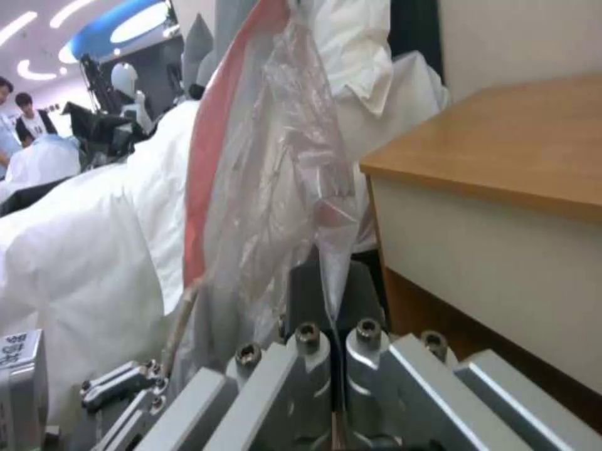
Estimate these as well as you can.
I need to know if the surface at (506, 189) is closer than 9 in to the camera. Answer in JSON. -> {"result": false}
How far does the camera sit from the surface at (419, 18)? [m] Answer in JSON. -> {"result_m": 0.688}
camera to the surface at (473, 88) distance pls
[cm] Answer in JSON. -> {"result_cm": 66.9}
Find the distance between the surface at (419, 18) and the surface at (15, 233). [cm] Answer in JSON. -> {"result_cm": 81.1}
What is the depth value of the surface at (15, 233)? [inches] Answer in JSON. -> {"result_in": 17.0}
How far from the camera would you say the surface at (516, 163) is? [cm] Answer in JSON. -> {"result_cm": 33.2}
